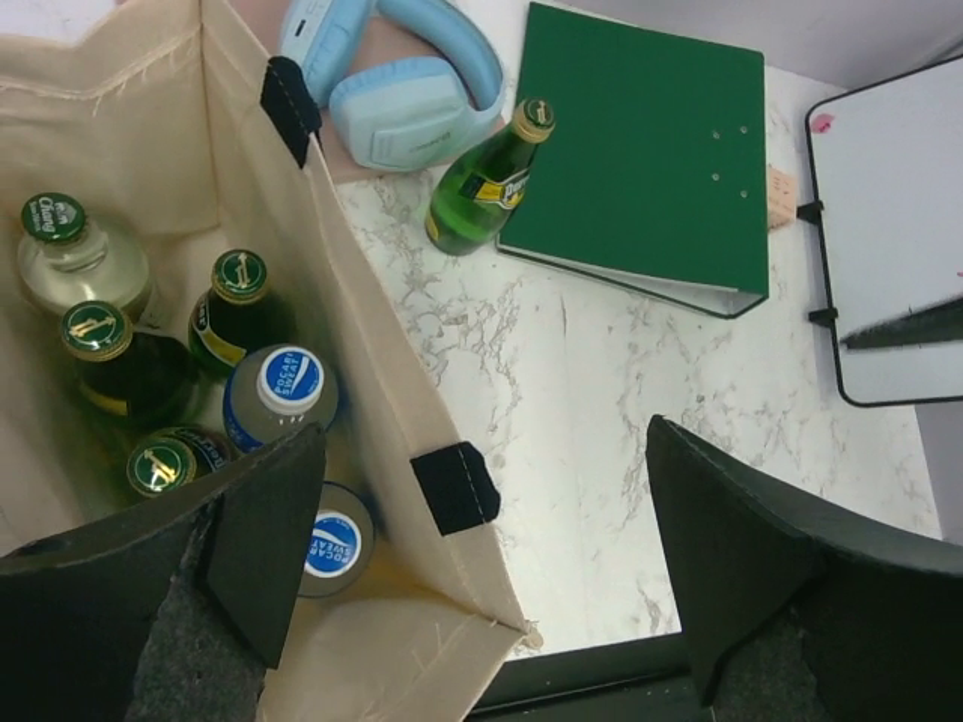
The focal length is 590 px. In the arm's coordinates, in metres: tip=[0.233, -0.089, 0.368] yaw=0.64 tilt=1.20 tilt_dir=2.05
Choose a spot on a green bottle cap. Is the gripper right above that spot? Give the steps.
Green bottle cap: at (54, 218)
Where the gripper would land: (355, 491)
Offset right in the picture ≈ -0.158 m
Offset up in the picture ≈ 0.129 m
Picture right, in the arm's axes = (cos(yaw), sin(yaw)) = (cos(0.64), sin(0.64)) = (0.802, 0.597)
Picture up, in the arm's axes = (-sin(yaw), cos(yaw)) = (-0.597, 0.802)
Move = offset right * picture right + offset up * picture up = -0.158 * (0.802, 0.597) + 0.129 * (-0.597, 0.802) = (-0.204, 0.009) m
New position = tip + move = (0.233, -0.089) + (-0.204, 0.009) = (0.029, -0.080) m
Distance to move = sqrt((-0.204)^2 + 0.009^2) = 0.204 m
Lined up (within 0.02 m)? 0.204 >= 0.02, so no
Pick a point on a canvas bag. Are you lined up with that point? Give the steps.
Canvas bag: at (142, 119)
Where the gripper would land: (355, 491)
Offset right in the picture ≈ -0.123 m
Offset up in the picture ≈ 0.178 m
Picture right, in the arm's axes = (cos(yaw), sin(yaw)) = (cos(0.64), sin(0.64)) = (0.802, 0.597)
Picture up, in the arm's axes = (-sin(yaw), cos(yaw)) = (-0.597, 0.802)
Move = offset right * picture right + offset up * picture up = -0.123 * (0.802, 0.597) + 0.178 * (-0.597, 0.802) = (-0.205, 0.069) m
New position = tip + move = (0.233, -0.089) + (-0.205, 0.069) = (0.028, -0.020) m
Distance to move = sqrt((-0.205)^2 + 0.069^2) = 0.216 m
Lined up (within 0.02 m)? 0.216 >= 0.02, so no
